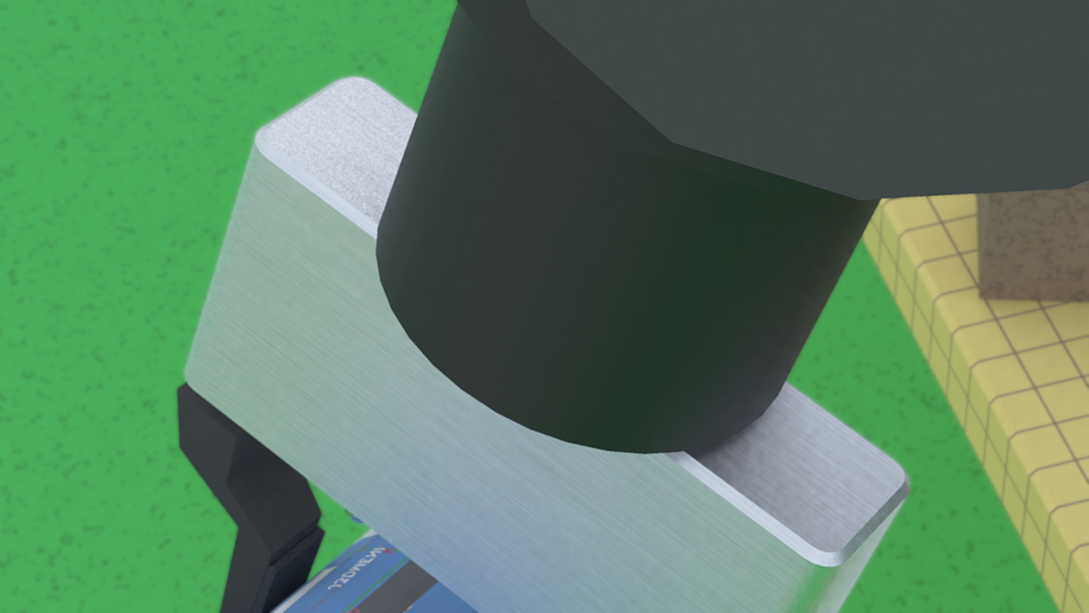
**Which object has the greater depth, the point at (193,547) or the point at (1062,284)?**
The point at (193,547)

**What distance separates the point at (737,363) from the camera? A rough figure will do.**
37cm

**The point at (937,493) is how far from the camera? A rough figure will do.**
172cm

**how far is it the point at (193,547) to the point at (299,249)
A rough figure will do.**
133cm

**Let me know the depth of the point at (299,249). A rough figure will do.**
41cm

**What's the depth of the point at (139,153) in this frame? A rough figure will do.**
199cm

